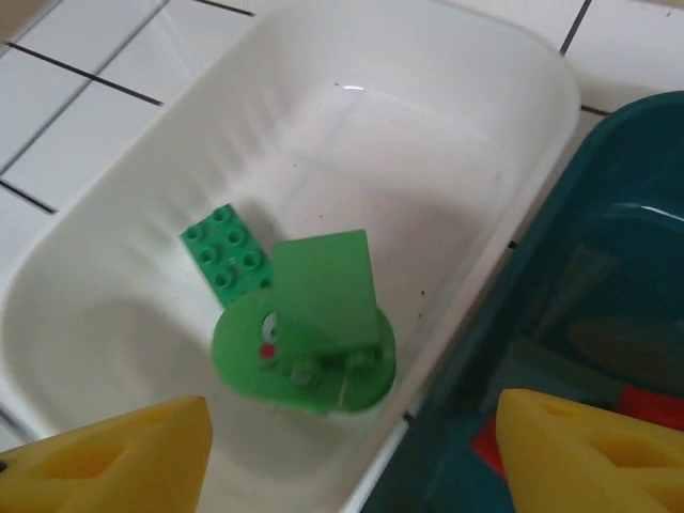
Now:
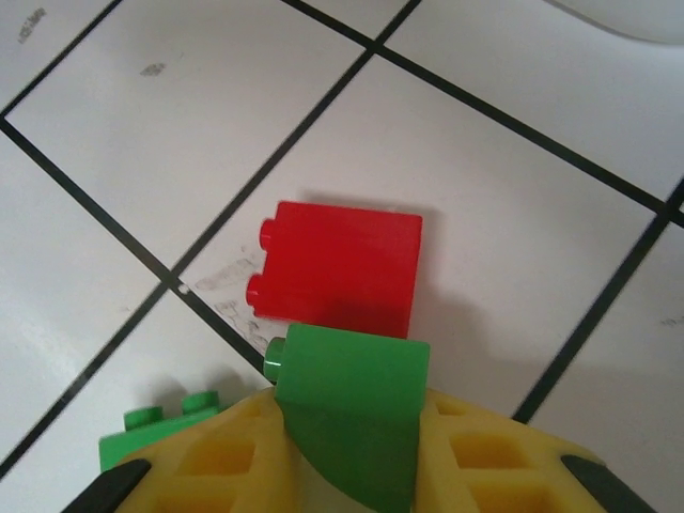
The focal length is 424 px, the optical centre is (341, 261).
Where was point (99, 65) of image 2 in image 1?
out of view
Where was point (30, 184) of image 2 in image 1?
out of view
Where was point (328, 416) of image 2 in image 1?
moved
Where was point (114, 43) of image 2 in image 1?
out of view
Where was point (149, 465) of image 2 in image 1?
on the gripper
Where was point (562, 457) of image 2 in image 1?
on the gripper
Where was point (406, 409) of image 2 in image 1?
on the gripper
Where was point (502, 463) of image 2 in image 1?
on the gripper
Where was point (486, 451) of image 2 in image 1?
on the gripper
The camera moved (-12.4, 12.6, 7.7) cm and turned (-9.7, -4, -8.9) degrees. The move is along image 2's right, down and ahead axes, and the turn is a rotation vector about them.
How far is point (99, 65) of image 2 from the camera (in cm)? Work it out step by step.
In image 1: out of view, so can't triangulate
Depth ≈ 15.6 cm
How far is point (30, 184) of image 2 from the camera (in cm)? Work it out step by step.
In image 1: out of view, so can't triangulate
Depth ≈ 14.6 cm
